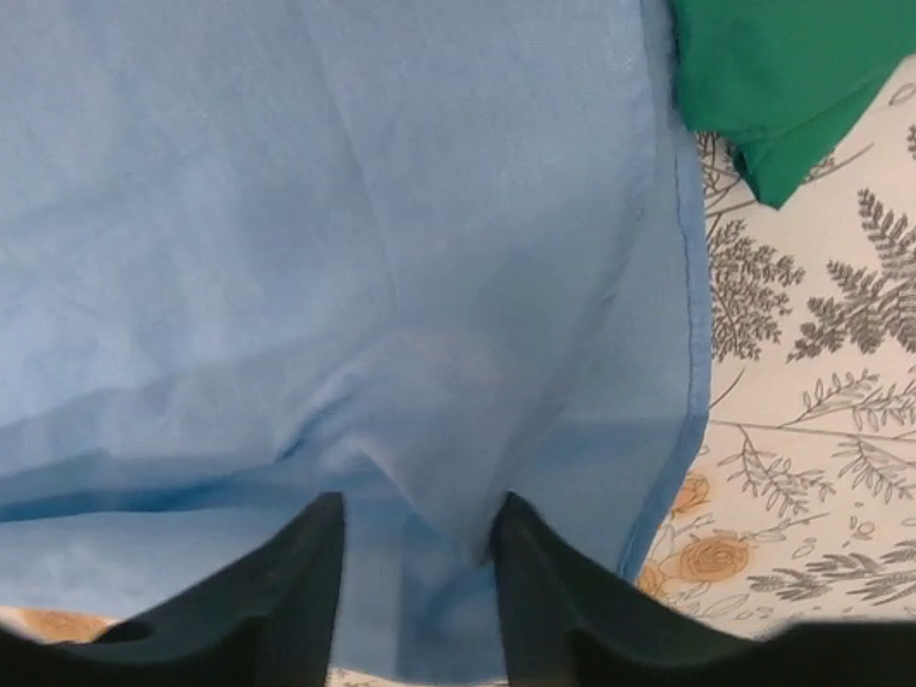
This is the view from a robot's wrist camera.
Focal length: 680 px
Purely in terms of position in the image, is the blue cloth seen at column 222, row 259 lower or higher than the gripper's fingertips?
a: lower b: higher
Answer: b: higher
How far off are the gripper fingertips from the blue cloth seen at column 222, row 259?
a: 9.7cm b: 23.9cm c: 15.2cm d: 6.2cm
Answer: a: 9.7cm
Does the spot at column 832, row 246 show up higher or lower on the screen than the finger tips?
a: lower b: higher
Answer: b: higher
